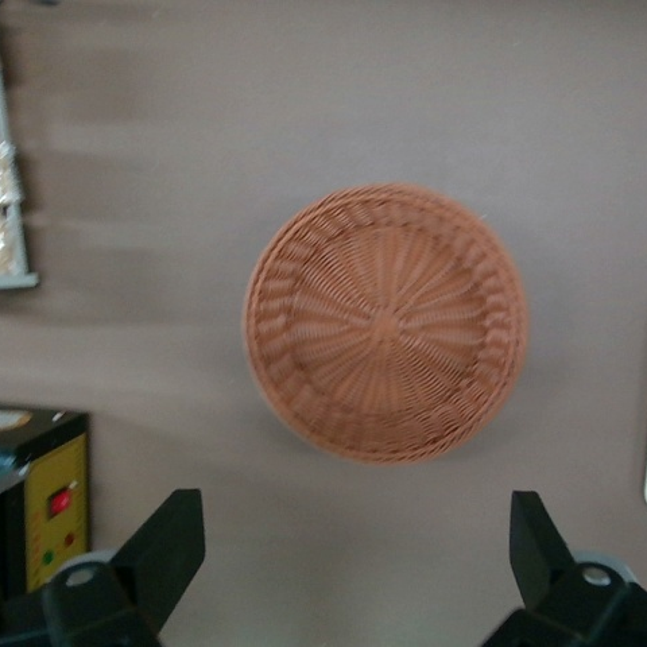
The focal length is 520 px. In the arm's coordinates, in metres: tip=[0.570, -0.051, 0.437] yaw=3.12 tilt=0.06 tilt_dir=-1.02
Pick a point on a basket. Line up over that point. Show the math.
Basket: pixel (386, 325)
Going straight down, the gripper lands at: (399, 333)
Error right in the picture ≈ -0.014 m
Error up in the picture ≈ 0.010 m
Picture right, in the arm's axes = (cos(yaw), sin(yaw)) = (cos(3.12), sin(3.12)) = (-1.000, 0.022)
Picture up, in the arm's axes = (-sin(yaw), cos(yaw)) = (-0.022, -1.000)
Move = error right * picture right + error up * picture up = -0.014 * (-1.000, 0.022) + 0.010 * (-0.022, -1.000) = (0.014, -0.010) m
Goal = tip + move = (0.570, -0.051) + (0.014, -0.010) = (0.584, -0.061) m
Length of the move = sqrt(0.014^2 + (-0.010)^2) = 0.017 m
Lined up to begin with (within 0.02 m)? 0.017 < 0.02, so yes
